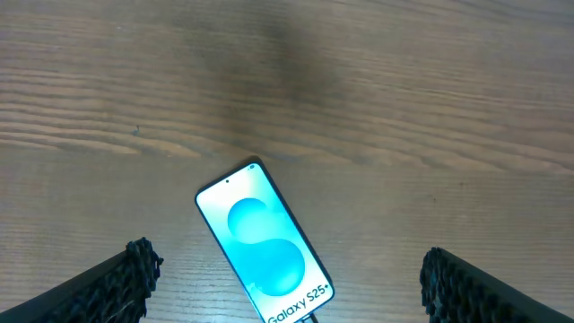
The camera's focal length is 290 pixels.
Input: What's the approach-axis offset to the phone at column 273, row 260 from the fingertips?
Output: About 14.1 cm
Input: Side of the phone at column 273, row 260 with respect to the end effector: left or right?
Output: Left
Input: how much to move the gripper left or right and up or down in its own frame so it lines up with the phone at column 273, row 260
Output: 1.5 cm left and 13.9 cm down
